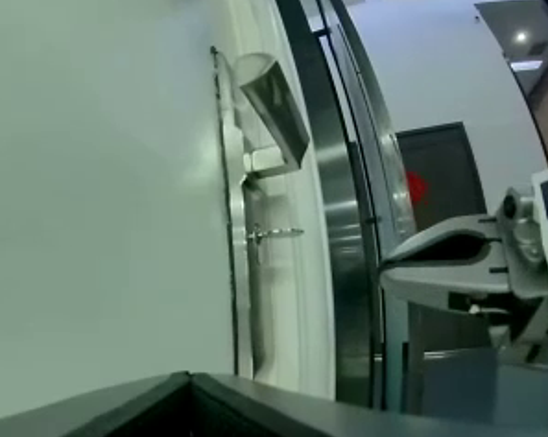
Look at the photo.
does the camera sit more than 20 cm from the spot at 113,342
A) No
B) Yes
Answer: A)
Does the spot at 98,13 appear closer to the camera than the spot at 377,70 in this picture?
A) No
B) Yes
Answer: B)
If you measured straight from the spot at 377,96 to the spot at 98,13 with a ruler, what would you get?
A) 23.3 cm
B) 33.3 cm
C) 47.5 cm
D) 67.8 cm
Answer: D)
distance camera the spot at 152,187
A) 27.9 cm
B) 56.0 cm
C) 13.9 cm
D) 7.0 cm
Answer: C)
